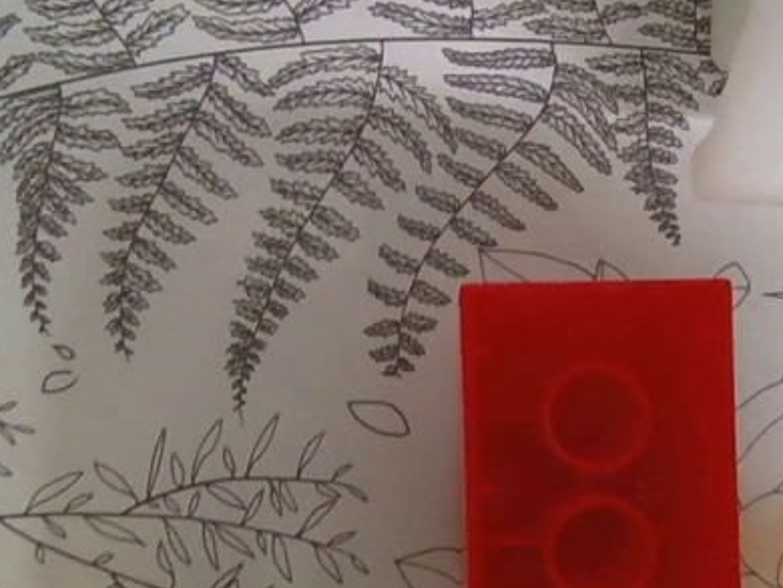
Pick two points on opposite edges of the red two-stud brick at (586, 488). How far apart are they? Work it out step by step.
Actual size ≈ 3.1 cm
Endpoints: (466, 491), (735, 485)
Size in pixels = √((735 − 466)² + (491 − 485)²) = 269 px
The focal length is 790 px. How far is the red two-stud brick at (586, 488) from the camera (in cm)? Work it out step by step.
Depth = focal length × actual size / size in pixels = 790 × 3.1 / 269 = 9.1 cm
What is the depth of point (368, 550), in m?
0.112
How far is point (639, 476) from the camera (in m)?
0.093
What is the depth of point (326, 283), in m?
0.114
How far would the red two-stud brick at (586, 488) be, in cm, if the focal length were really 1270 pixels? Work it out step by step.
Depth = focal length × actual size / size in pixels = 1270 × 3.1 / 269 = 14.6 cm
